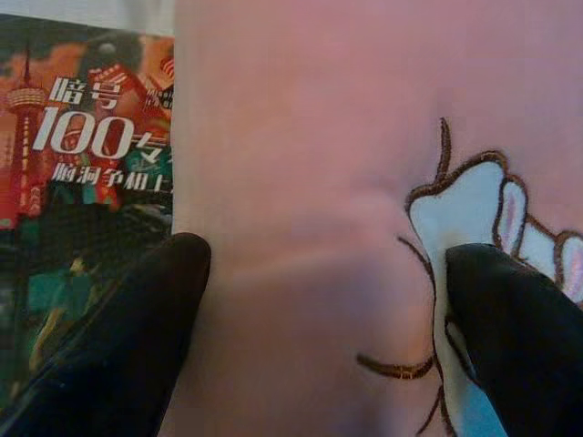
**Question:** Please identify which of the surface at x=477, y=194 and the colourful printed booklet at x=82, y=165 is nearest the camera.
[A] the surface at x=477, y=194
[B] the colourful printed booklet at x=82, y=165
**Answer:** A

**Question:** How far does the camera sit from the surface at x=271, y=92?
[A] 8 inches
[B] 4 inches
[C] 5 inches
[D] 2 inches
**Answer:** B

**Question:** Distance from the surface at x=271, y=92 to the surface at x=78, y=256?
[A] 11 inches
[B] 7 inches
[C] 4 inches
**Answer:** C

**Question:** Camera distance of the surface at x=354, y=380?
[A] 3 inches
[B] 7 inches
[C] 1 inch
**Answer:** A

**Question:** The surface at x=449, y=411 and the surface at x=78, y=256: which of them is farther from the lens?
[A] the surface at x=449, y=411
[B] the surface at x=78, y=256
**Answer:** B

